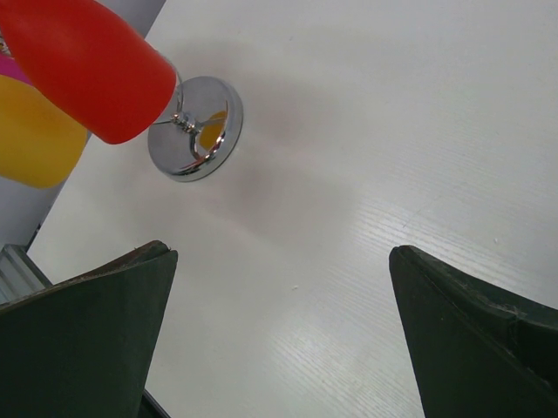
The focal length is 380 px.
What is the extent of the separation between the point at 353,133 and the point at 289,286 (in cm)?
17.8

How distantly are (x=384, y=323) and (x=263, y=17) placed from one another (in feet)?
1.39

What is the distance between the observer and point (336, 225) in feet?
1.26

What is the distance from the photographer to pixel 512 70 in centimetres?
34.6

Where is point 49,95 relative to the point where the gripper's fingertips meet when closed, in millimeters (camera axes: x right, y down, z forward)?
(-154, -93, 103)

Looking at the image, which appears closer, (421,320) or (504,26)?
(421,320)

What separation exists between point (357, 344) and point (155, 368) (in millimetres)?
245

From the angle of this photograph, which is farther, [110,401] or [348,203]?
[348,203]

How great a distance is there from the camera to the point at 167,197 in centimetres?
50.6

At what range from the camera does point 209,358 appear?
1.352 ft

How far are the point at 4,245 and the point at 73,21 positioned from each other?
0.56m

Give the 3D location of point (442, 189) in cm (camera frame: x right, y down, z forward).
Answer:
(15.3, -1.8, 34.7)

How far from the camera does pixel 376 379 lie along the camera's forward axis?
12.97 inches

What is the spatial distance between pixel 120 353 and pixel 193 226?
0.37 metres

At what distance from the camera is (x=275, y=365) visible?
0.38m

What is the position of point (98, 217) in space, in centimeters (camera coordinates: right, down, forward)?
(-26.7, 1.2, 56.0)

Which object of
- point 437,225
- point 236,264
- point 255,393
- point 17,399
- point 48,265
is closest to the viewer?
point 17,399

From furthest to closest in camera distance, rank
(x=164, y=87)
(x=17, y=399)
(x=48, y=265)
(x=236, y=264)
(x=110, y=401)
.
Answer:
1. (x=48, y=265)
2. (x=236, y=264)
3. (x=164, y=87)
4. (x=110, y=401)
5. (x=17, y=399)

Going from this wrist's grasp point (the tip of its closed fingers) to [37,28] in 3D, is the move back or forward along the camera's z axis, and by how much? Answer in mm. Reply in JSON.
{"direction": "forward", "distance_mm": 78}

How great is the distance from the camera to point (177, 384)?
1.385 ft

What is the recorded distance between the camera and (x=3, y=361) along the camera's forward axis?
0.06 m

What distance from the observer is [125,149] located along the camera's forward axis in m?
0.57

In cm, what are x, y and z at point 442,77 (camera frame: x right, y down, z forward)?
(16.7, -13.4, 37.6)

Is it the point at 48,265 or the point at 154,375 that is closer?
the point at 154,375

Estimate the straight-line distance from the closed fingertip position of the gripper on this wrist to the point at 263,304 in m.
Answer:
0.26

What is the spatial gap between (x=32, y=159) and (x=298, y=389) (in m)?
0.31

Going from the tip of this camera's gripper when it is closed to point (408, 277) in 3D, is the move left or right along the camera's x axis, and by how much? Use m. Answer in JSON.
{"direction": "right", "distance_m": 0.044}
